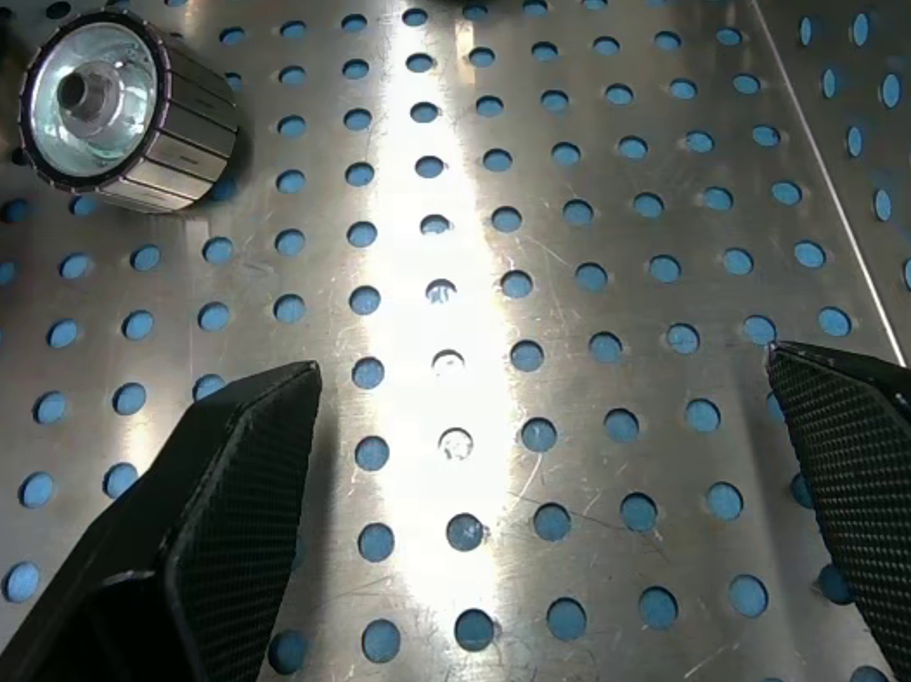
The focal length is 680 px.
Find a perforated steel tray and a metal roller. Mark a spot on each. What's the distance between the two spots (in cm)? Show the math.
Perforated steel tray: pixel (536, 206), depth ~ 14.0 cm
Metal roller: pixel (127, 122), depth ~ 13.0 cm
Offset across the image ~ 8.1 cm
Depth offset = 14.0 - 13.0 = 1.0 cm
Straight-line distance = sqrt(offset across the image**2 + depth offset**2) = sqrt(8.1**2 + 1.0**2) = 8.2 cm
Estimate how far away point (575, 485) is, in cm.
11.8
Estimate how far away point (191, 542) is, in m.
0.063
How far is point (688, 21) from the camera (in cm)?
16.1
